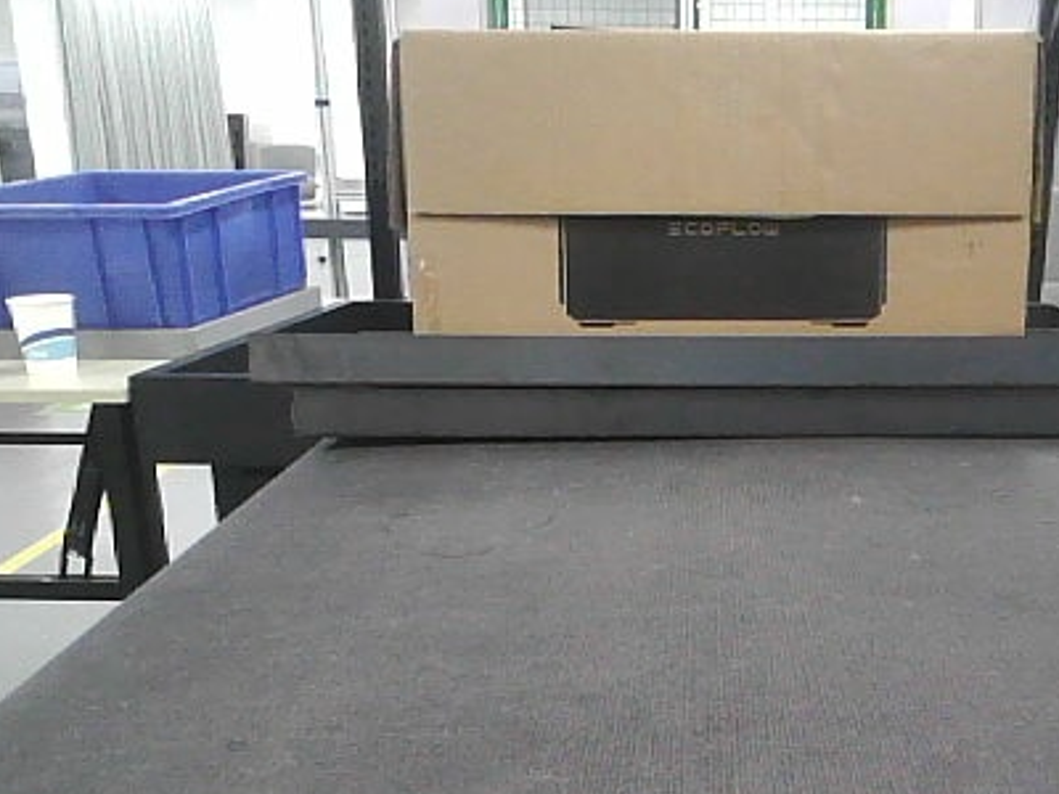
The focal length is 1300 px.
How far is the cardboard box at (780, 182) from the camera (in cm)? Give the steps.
Physical span ≈ 45.7 cm
Opposite edges: (403, 182), (1031, 182)
Span in pixels = 1031 − 403 = 628 px
Depth = focal length × physical span ÷ span in pixels = 1300 × 45.7 ÷ 628 = 94.6 cm
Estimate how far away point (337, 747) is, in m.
0.511
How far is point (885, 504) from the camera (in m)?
0.814
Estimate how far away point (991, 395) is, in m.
0.965
